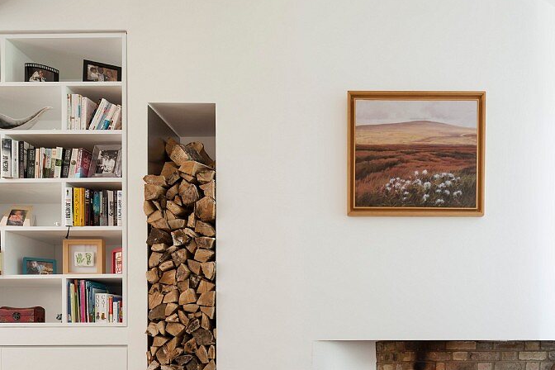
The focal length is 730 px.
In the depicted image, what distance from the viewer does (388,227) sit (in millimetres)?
4452

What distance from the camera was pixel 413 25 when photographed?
14.9ft

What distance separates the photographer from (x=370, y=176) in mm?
4449

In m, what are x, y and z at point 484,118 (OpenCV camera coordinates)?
(1.28, -0.41, 4.47)

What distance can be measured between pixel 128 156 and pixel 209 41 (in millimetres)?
865

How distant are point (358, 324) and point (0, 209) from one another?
257 centimetres

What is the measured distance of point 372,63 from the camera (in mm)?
4533

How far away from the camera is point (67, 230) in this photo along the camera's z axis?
14.9 feet

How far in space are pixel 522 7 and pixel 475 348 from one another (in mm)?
2250

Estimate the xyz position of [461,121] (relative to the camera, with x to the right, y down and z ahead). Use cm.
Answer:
(114, -39, 448)

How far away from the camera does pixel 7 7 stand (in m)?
4.64

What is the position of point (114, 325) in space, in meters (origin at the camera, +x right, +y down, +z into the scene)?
(-0.99, 0.86, 4.44)

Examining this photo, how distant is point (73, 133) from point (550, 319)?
3.17 metres

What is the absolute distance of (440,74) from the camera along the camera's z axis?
452 centimetres

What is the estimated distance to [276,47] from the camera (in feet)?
14.9

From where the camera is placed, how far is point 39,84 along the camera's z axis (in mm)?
4614

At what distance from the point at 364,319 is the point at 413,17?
189 cm

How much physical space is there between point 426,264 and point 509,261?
522 mm
